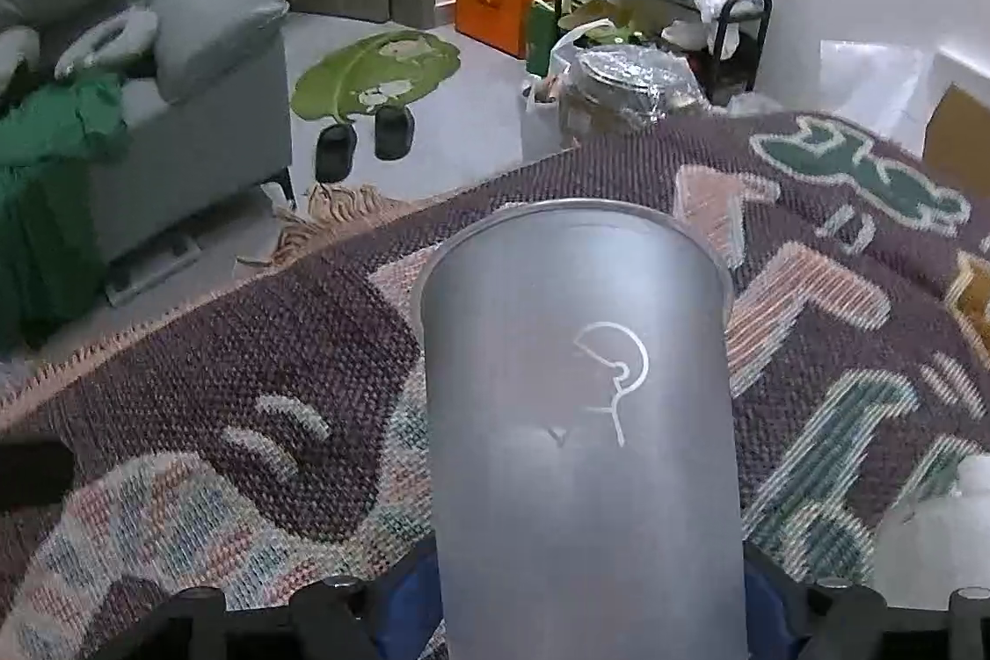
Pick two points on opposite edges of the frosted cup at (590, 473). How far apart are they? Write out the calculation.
Real size ≈ 5.6 cm
Edges: (431, 481), (736, 467)
Size in the image = √((736 - 431)² + (481 - 467)²) = 305 px
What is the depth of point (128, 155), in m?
1.04
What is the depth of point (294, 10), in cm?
250.6
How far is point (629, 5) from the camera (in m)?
1.65
